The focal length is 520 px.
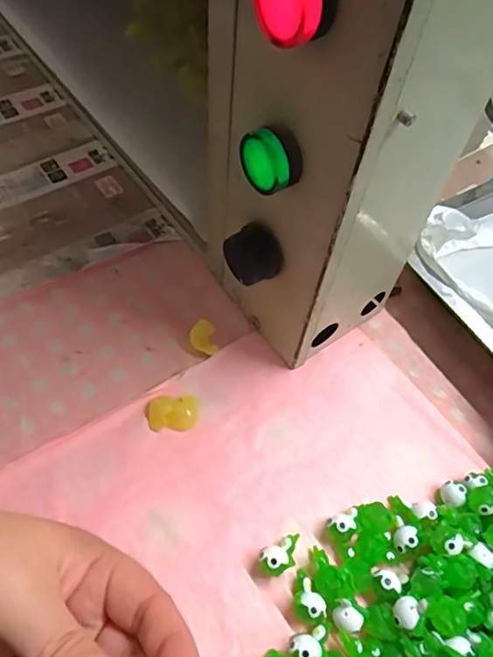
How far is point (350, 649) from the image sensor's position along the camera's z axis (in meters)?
0.248

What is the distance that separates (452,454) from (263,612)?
0.471 feet

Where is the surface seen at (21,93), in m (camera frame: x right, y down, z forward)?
(-0.219, -0.230, 0.508)

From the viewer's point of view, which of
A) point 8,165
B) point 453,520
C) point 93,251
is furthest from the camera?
point 8,165

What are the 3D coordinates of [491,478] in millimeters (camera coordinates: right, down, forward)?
(141, 86, 300)

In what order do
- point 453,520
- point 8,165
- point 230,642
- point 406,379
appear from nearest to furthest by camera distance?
point 230,642 → point 453,520 → point 406,379 → point 8,165

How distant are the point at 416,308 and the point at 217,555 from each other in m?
0.214

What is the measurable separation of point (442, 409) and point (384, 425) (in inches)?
1.65

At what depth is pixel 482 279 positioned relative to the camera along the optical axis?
0.387 metres

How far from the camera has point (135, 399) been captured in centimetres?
31.9

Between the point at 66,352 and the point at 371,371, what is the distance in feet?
0.650

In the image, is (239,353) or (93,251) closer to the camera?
(239,353)

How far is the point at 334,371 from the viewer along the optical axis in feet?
1.116

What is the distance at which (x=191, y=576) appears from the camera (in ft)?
0.891

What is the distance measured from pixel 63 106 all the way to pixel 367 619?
1.606 ft

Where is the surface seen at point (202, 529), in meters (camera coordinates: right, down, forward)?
(-0.024, 0.110, 0.285)

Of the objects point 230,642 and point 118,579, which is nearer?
point 118,579

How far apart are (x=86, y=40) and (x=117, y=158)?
645 mm

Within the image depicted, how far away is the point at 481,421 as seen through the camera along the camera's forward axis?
1.084ft

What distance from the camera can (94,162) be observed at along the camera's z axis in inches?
17.78

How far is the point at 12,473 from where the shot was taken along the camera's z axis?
292 millimetres

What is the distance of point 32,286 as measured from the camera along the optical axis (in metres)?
0.369

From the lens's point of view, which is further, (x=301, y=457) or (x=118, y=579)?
(x=301, y=457)
